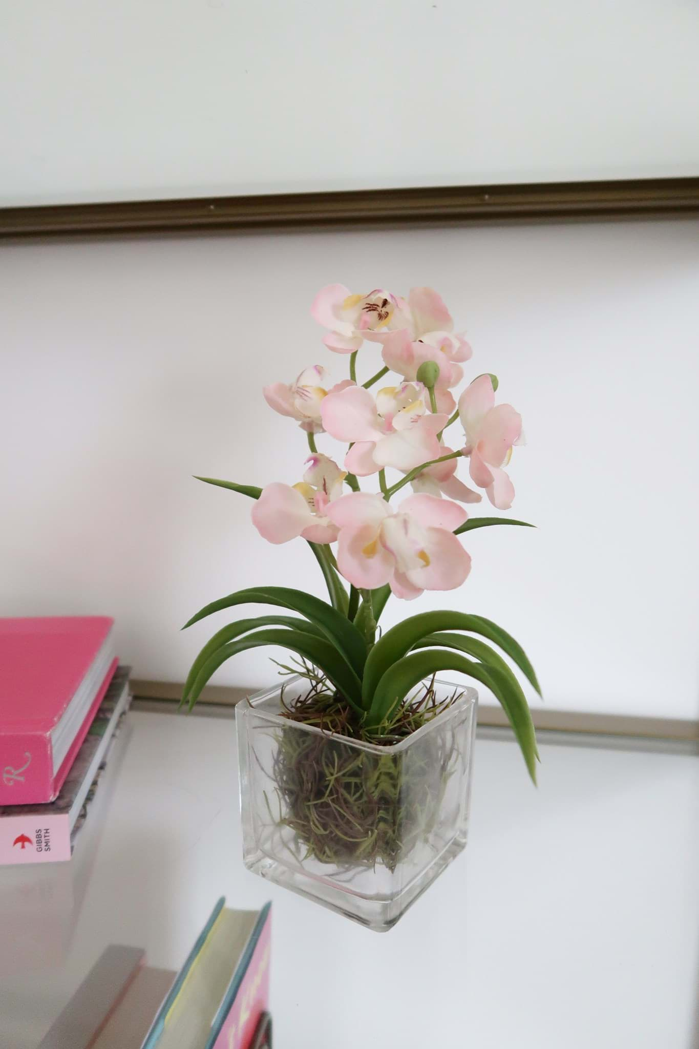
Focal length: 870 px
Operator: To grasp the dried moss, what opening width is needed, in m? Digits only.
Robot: 0.087
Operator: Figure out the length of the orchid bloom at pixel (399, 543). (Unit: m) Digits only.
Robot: 0.064
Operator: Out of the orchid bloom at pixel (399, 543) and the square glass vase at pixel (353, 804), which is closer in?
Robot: orchid bloom
